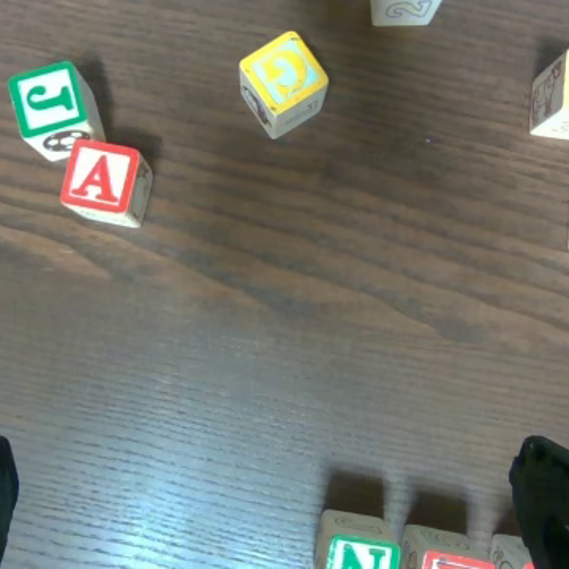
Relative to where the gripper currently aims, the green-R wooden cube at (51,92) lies 9 centimetres to the left and 5 centimetres up.
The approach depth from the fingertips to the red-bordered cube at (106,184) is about 15 centimetres.
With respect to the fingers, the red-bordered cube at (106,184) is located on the left.
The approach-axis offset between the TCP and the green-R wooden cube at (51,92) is 17 centimetres.
